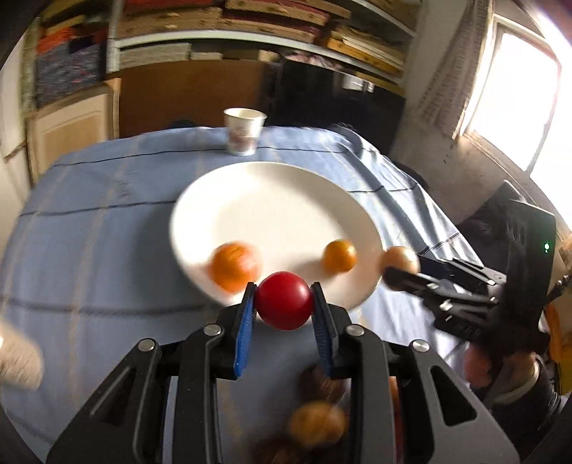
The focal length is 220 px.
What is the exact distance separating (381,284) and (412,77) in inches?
68.55

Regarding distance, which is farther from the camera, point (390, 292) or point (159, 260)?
point (390, 292)

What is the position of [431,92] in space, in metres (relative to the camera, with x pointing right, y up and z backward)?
(1.023, 0.987, -1.013)

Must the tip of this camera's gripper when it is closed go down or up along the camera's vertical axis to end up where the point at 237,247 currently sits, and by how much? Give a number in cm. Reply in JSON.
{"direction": "up", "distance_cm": 2.4}

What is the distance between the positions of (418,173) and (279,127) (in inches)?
53.24

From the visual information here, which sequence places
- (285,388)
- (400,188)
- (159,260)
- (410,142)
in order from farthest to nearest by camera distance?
(410,142)
(400,188)
(159,260)
(285,388)

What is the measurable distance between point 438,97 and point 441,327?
1604mm

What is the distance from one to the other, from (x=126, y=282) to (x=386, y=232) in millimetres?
375

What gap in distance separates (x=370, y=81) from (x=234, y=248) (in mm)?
1512

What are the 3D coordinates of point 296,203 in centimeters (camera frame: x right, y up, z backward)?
(2.1, 4.7, -32.7)

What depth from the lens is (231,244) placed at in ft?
0.643

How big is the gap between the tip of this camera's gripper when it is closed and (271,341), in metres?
0.086

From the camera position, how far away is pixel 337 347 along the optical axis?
6.8 cm

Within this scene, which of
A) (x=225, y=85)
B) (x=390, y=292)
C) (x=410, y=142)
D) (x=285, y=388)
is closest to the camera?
(x=285, y=388)

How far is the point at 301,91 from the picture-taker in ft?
3.324

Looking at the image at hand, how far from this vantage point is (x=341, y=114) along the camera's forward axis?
1178 millimetres

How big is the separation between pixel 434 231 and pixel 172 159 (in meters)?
0.527

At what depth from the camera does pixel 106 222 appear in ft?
0.755

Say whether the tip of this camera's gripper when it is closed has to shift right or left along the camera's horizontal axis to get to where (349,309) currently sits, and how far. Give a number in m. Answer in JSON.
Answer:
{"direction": "right", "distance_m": 0.060}

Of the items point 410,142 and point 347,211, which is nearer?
point 347,211

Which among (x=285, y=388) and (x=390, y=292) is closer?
(x=285, y=388)

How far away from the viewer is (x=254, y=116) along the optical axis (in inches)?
15.13

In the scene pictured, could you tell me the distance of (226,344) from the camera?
0.068 m

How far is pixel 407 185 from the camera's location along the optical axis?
46.9 cm

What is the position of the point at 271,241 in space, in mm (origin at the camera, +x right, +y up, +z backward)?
(-14, -8, -268)

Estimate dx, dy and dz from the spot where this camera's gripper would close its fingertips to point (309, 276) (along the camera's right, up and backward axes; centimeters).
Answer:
(3.0, -1.1, -11.1)

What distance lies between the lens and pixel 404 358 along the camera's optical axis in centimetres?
6.1
